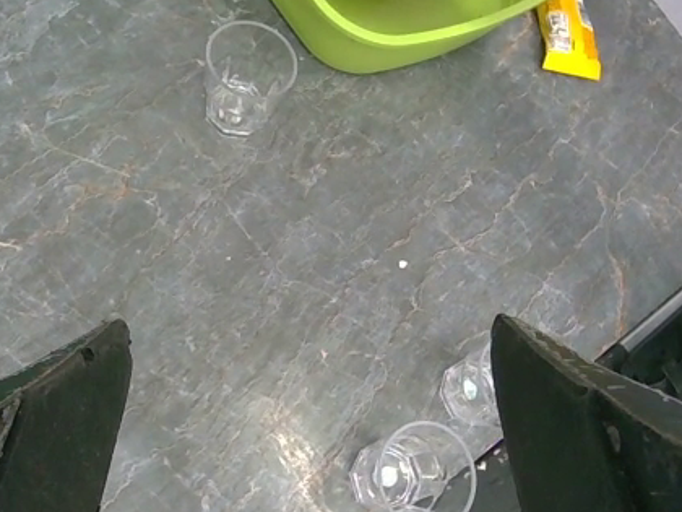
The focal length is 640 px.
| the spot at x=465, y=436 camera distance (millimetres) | 471 |
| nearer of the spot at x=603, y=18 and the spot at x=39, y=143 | spot at x=39, y=143 |
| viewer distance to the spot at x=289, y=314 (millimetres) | 457 |
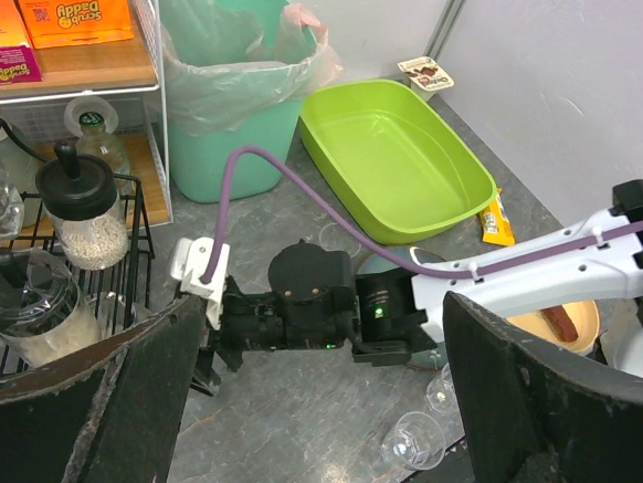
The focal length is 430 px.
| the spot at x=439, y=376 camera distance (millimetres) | 623 |
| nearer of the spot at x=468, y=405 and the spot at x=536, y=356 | spot at x=536, y=356 |
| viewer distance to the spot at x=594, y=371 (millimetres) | 80 |
